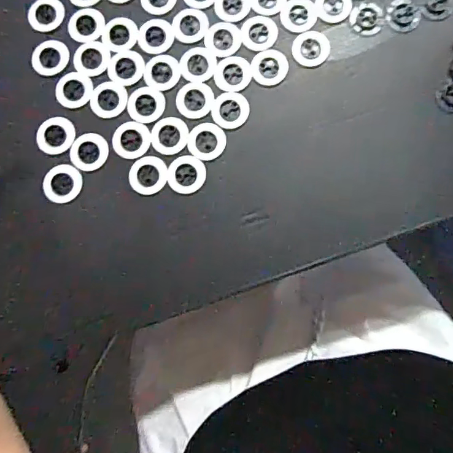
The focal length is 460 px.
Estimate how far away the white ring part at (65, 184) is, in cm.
35.8
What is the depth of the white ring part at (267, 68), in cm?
36.8
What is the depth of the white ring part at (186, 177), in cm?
35.5
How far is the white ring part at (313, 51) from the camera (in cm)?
36.7
